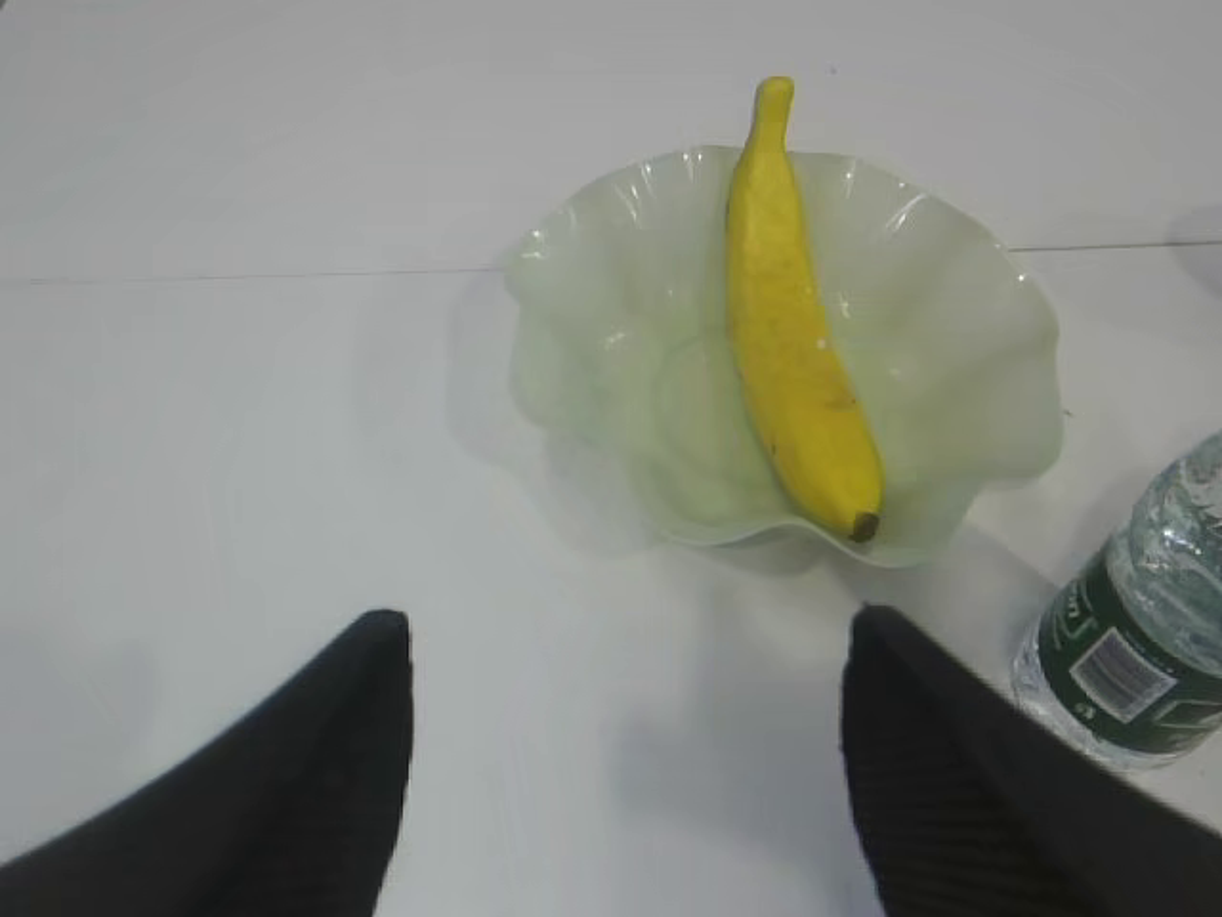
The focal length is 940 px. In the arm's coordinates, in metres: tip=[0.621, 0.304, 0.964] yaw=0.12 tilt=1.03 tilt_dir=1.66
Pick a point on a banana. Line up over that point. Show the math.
Banana: pixel (793, 325)
Going straight down, the gripper lands: below the picture
Error right in the picture ~ 0.080 m
Error up in the picture ~ 0.226 m
Picture right, in the arm's axes = (cos(yaw), sin(yaw)) = (cos(0.12), sin(0.12)) = (0.993, 0.120)
Picture up, in the arm's axes = (-sin(yaw), cos(yaw)) = (-0.120, 0.993)
Move = error right * picture right + error up * picture up = 0.080 * (0.993, 0.120) + 0.226 * (-0.120, 0.993) = (0.052, 0.234) m
New position = tip + move = (0.621, 0.304) + (0.052, 0.234) = (0.673, 0.538) m
Distance to move = sqrt(0.052**2 + 0.234**2) = 0.240 m
Lined up before moving (within 0.02 m)? 0.240 >= 0.02, so no
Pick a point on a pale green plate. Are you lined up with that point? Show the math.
Pale green plate: pixel (611, 365)
Going straight down, the gripper lands: below the picture
Error right in the picture ~ 0.005 m
Error up in the picture ~ 0.226 m
Picture right, in the arm's axes = (cos(yaw), sin(yaw)) = (cos(0.12), sin(0.12)) = (0.993, 0.120)
Picture up, in the arm's axes = (-sin(yaw), cos(yaw)) = (-0.120, 0.993)
Move = error right * picture right + error up * picture up = 0.005 * (0.993, 0.120) + 0.226 * (-0.120, 0.993) = (-0.022, 0.225) m
New position = tip + move = (0.621, 0.304) + (-0.022, 0.225) = (0.599, 0.529) m
Distance to move = sqrt((-0.022)**2 + 0.225**2) = 0.226 m
Lined up (within 0.02 m)? 0.226 >= 0.02, so no
